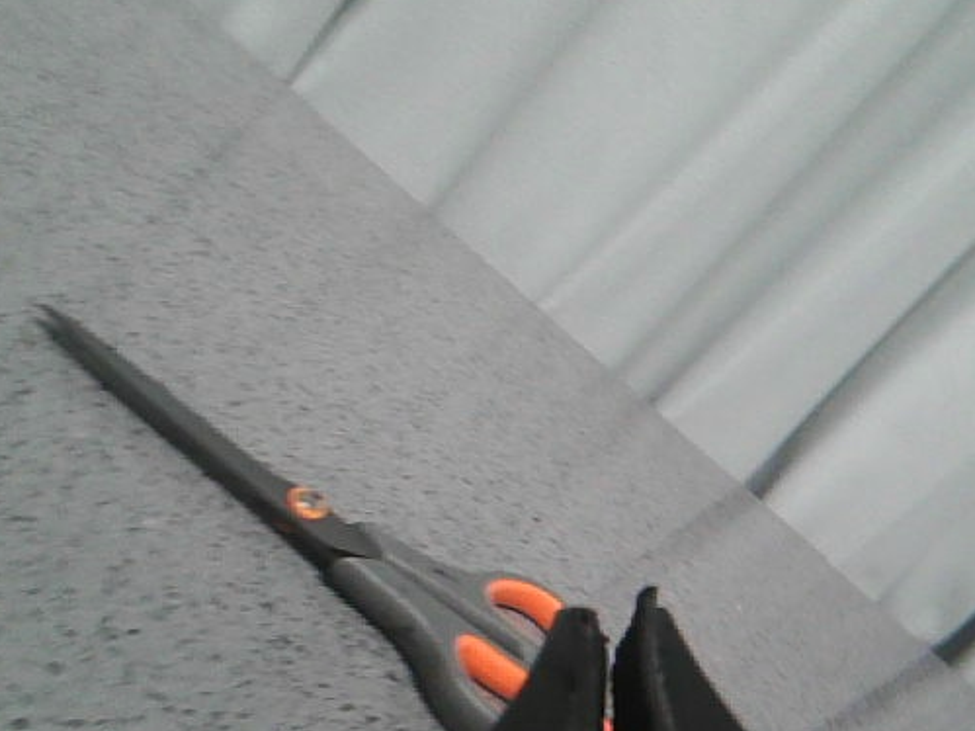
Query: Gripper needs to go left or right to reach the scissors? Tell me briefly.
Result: Going by the photo, left.
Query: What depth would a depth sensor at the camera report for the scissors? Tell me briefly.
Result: 10.4 in from the camera.
